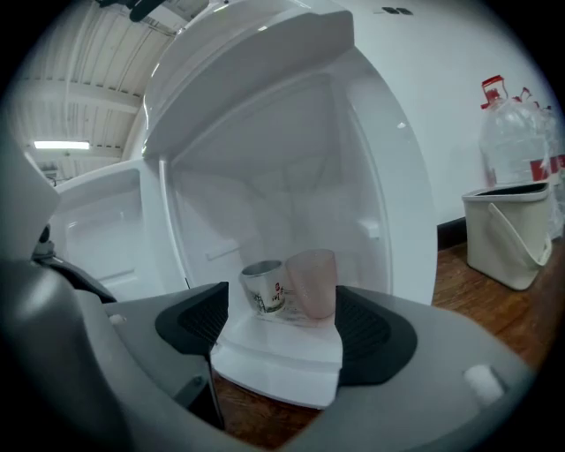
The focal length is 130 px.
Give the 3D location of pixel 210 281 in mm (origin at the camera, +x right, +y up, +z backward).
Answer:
(-114, -99, -195)

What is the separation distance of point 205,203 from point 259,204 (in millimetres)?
126

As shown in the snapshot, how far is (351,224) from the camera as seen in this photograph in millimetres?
237

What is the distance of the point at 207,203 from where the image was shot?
216 millimetres

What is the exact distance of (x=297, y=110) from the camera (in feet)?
0.404

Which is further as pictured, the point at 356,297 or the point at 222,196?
the point at 222,196

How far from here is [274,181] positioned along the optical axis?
285 mm

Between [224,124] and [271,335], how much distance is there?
1.007 ft

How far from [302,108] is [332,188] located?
0.157m

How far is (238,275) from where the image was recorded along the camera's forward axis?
24.3 cm

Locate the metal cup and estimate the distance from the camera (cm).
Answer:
[264, 287], 21.5 cm

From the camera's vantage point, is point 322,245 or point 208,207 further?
point 322,245

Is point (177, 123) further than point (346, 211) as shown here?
No

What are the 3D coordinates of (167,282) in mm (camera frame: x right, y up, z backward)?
(-174, -95, -158)

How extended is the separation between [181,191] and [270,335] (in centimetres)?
27.3

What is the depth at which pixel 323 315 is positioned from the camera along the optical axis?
0.181 meters

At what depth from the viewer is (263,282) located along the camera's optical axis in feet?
0.703

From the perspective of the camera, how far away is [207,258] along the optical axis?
199 mm
